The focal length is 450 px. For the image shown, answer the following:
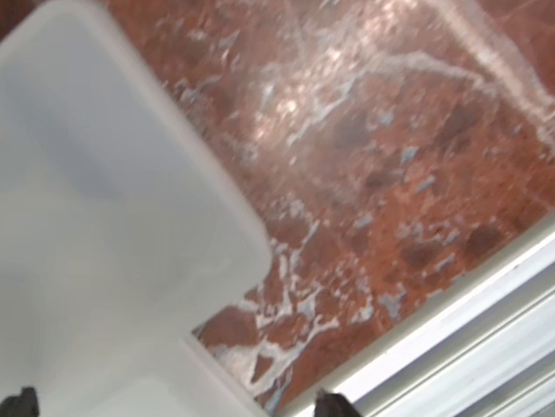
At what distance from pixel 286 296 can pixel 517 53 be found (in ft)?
0.270

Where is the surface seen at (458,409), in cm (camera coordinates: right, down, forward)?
(5.6, 6.1, 17.5)

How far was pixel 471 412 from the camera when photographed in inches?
6.98

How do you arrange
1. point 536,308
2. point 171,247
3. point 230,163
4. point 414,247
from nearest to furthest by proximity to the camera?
point 171,247
point 230,163
point 414,247
point 536,308

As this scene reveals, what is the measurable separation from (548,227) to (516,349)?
4.1cm

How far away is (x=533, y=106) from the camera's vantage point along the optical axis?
0.131 m

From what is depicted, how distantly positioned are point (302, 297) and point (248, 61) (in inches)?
2.62

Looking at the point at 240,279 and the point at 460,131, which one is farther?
the point at 460,131

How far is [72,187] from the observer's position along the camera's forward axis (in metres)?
0.080

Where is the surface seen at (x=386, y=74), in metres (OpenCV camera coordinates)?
(0.025, -0.031, 0.116)

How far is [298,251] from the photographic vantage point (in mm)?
131

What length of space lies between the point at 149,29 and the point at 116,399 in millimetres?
80

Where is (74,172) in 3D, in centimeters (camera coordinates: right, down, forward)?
(-3.8, -0.6, 7.8)

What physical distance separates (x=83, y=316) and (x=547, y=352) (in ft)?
0.492

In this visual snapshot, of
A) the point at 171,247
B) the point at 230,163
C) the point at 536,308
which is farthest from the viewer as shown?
the point at 536,308

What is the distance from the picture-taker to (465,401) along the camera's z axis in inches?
6.86

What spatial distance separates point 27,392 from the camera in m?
0.091

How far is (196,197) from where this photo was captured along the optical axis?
3.43 inches

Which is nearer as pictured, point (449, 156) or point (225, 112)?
point (225, 112)

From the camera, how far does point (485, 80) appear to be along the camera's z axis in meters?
0.124

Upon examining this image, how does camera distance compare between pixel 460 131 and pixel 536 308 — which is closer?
pixel 460 131

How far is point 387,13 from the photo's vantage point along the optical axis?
109mm

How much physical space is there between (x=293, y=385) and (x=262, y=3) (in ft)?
0.356
